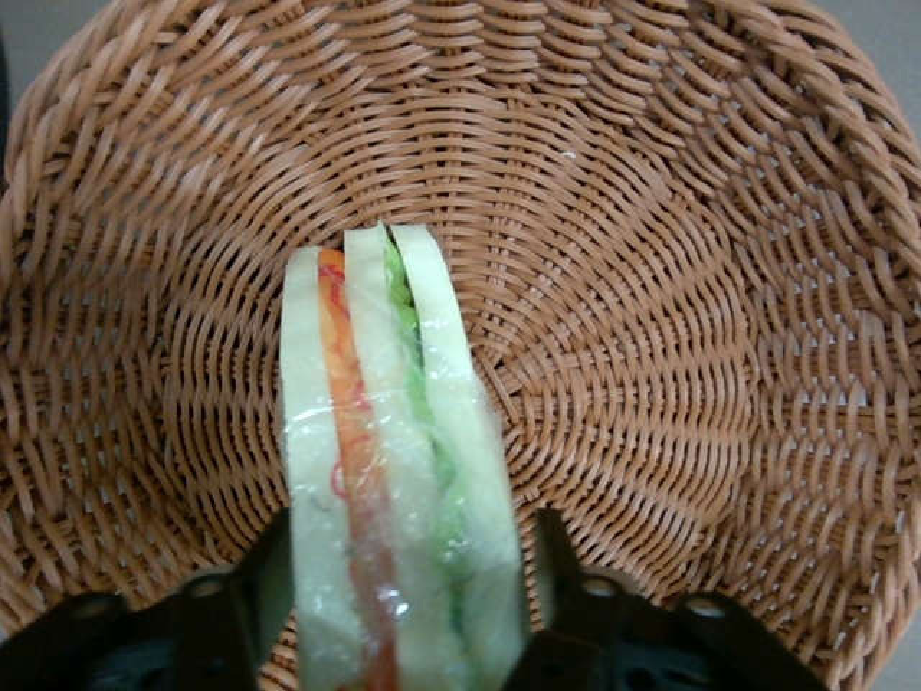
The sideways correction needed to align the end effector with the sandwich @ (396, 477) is 0.4 cm left.
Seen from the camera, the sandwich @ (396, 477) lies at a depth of 12.7 cm.
